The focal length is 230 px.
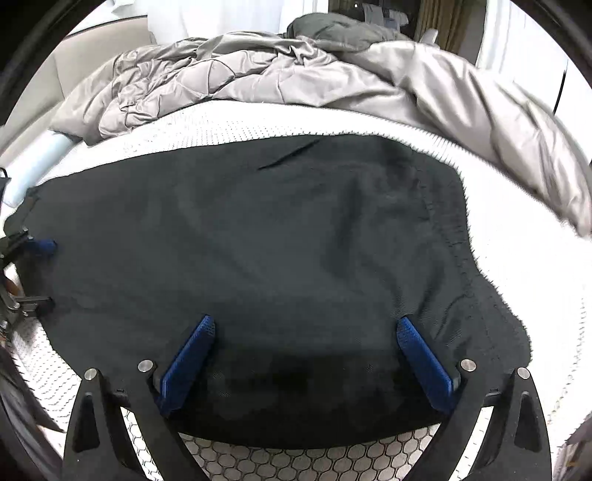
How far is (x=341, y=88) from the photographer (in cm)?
42.2

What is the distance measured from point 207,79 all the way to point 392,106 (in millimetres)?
526

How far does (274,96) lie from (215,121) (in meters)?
0.157

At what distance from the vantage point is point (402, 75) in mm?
344

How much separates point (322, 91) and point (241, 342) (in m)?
0.536

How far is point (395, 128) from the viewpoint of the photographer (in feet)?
1.329

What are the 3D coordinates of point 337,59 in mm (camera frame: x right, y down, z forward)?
(88, -500, 425)

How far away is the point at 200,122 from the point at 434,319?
22.18 inches

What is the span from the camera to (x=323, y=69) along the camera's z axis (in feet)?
1.436

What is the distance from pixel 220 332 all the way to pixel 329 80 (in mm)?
563

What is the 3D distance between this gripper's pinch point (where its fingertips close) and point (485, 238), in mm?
257

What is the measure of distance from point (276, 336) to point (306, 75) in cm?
58.4

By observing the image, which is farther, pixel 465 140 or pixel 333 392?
pixel 465 140

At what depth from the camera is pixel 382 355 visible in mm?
115

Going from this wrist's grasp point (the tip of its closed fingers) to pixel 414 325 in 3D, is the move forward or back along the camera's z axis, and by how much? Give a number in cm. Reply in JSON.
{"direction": "back", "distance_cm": 2.6}

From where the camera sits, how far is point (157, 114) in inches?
18.76

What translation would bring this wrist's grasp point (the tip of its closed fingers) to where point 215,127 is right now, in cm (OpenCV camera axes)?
(-18.6, -30.0, 26.9)

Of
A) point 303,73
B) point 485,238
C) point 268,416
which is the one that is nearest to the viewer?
point 268,416

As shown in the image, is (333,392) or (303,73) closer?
(333,392)

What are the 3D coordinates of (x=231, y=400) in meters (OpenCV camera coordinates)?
(-0.037, 0.077, 0.095)

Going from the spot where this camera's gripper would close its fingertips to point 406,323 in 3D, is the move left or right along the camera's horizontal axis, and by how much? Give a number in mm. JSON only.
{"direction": "right", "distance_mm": 55}

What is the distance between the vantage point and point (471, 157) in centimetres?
35.1

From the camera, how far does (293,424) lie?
91 millimetres

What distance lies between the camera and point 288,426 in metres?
0.091

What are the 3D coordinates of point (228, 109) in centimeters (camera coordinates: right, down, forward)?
(-19.4, -37.0, 48.1)

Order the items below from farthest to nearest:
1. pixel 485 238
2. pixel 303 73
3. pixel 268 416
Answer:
pixel 303 73 > pixel 485 238 > pixel 268 416

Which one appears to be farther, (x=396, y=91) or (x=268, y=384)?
(x=396, y=91)
